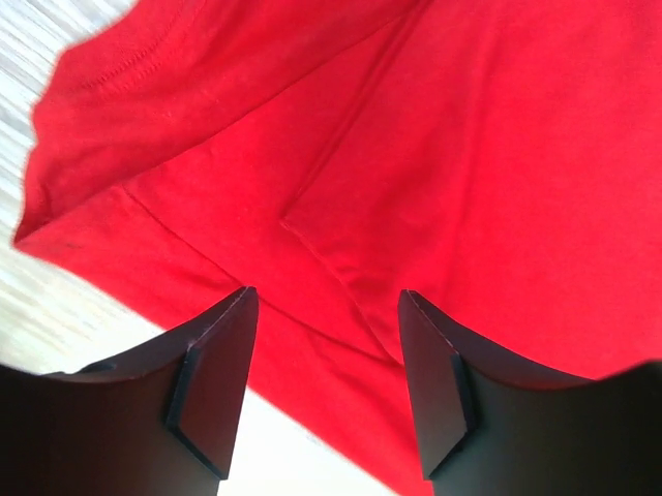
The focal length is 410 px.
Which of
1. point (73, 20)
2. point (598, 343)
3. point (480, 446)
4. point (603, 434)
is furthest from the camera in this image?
point (598, 343)

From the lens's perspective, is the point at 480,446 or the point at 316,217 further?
the point at 316,217

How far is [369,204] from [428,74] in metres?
0.065

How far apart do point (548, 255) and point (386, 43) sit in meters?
0.135

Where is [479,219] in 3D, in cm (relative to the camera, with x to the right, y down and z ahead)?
(7.5, -1.4, 20.6)

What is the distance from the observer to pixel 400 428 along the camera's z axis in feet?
0.825

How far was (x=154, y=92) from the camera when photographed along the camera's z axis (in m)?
0.187

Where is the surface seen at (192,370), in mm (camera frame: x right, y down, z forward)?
(-28, 25, 81)

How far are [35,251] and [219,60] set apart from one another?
0.437ft

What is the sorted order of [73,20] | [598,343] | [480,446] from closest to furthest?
[480,446]
[73,20]
[598,343]

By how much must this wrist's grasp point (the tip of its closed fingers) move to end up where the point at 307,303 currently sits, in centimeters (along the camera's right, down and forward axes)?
(-1.1, 1.3, 7.5)

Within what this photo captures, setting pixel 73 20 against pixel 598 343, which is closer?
pixel 73 20

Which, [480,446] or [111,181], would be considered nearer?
[480,446]

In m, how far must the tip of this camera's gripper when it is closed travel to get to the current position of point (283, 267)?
0.072

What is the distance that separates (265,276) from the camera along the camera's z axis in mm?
219

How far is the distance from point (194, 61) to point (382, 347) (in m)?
0.176

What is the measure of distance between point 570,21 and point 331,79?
10.7 cm

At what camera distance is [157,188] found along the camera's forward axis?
0.661 ft

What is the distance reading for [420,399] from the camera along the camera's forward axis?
110 millimetres

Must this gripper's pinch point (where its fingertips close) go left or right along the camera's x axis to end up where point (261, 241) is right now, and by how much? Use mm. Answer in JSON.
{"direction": "left", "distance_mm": 35}

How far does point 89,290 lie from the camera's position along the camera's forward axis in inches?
9.11

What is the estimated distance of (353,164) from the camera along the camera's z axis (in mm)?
198

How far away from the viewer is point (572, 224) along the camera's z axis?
0.675 ft

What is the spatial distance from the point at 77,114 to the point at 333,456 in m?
0.248

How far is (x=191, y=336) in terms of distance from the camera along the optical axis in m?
0.094

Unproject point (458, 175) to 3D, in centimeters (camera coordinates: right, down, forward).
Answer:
(6.2, -3.6, 19.9)

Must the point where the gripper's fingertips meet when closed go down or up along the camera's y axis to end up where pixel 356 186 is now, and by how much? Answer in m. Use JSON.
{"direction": "up", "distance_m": 0.048}
